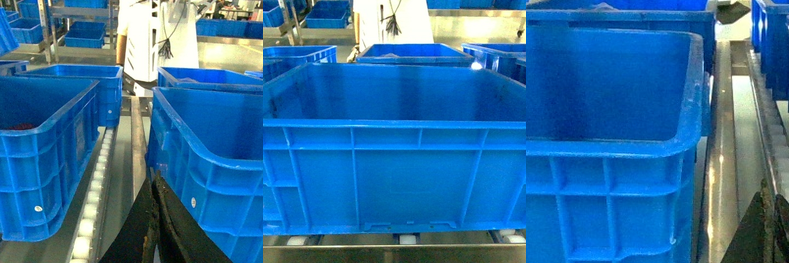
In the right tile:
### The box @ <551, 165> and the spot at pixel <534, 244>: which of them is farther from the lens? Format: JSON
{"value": "spot at pixel <534, 244>"}

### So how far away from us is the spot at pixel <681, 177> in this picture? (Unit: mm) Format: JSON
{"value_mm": 227}

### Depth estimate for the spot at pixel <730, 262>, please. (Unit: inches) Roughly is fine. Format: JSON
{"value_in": 3}

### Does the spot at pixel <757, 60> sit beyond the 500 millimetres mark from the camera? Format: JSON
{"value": true}

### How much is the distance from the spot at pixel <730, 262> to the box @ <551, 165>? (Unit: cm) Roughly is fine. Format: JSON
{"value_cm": 16}

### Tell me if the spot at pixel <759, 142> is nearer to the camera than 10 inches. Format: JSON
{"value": false}

